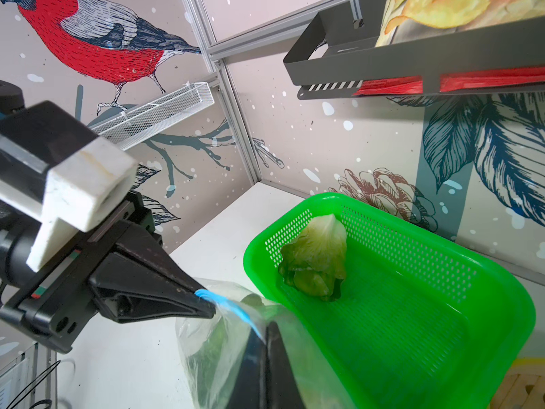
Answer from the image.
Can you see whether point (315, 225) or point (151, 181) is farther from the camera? point (151, 181)
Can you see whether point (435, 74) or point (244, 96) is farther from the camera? point (244, 96)
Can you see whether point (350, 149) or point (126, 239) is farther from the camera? point (350, 149)
